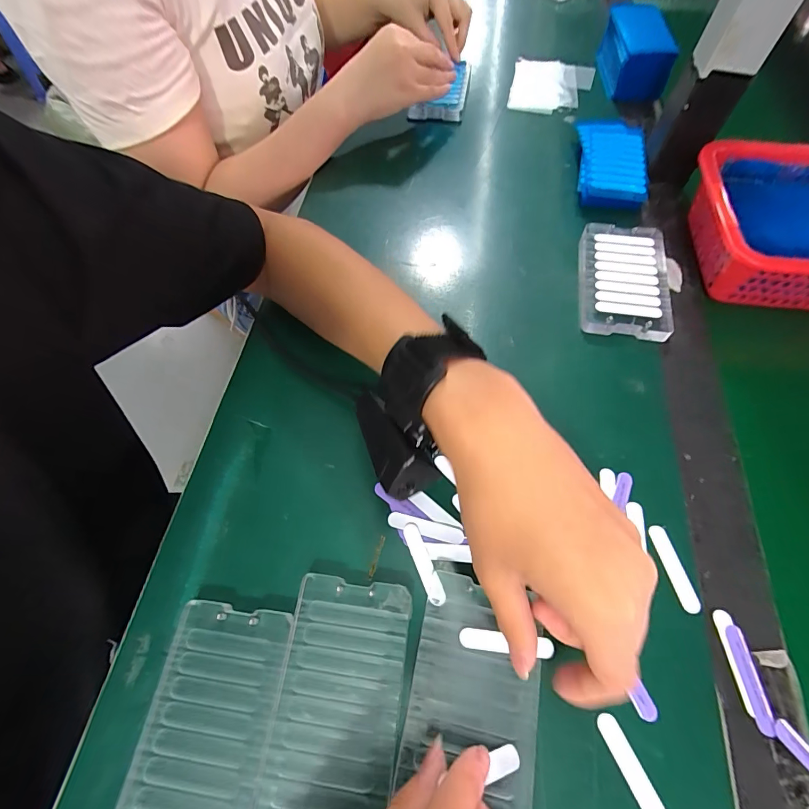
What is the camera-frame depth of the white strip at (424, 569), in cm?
25.4
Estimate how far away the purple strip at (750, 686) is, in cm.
22.2
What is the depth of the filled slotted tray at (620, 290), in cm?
34.8
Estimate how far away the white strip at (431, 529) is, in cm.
26.6
